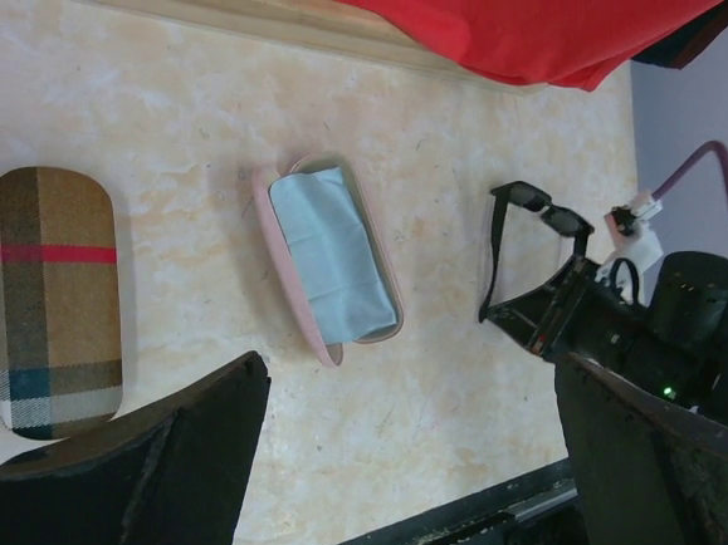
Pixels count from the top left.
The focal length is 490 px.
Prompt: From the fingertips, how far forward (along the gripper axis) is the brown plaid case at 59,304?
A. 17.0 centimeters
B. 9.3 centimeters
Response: B.

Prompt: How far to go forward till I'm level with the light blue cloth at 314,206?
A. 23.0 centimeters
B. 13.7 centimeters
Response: A.

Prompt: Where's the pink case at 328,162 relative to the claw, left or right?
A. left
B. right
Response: A.

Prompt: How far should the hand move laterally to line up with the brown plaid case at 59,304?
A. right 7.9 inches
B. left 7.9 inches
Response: B.

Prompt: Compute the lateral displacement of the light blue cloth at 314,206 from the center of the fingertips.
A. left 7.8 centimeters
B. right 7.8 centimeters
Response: A.

